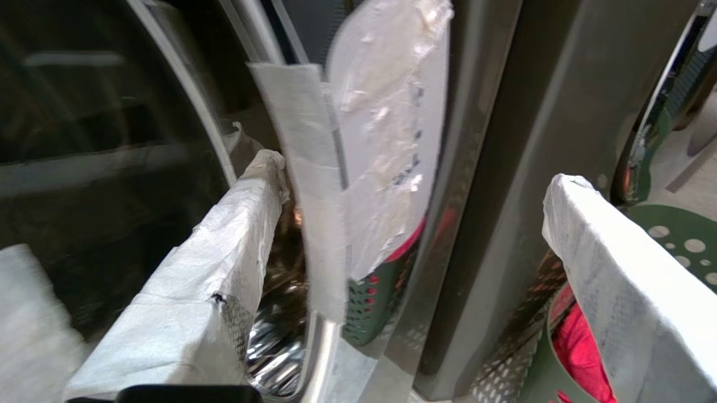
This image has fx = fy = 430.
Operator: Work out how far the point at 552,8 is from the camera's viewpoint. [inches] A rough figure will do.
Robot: 7 in.
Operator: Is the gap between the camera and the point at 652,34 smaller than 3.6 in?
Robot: No.
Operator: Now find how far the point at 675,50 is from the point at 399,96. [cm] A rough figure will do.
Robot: 21 cm.
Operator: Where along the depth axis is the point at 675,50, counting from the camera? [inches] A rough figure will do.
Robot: 9 in.
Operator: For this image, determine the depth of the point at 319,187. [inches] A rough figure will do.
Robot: 4 in.
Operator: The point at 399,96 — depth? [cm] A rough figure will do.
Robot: 11 cm.
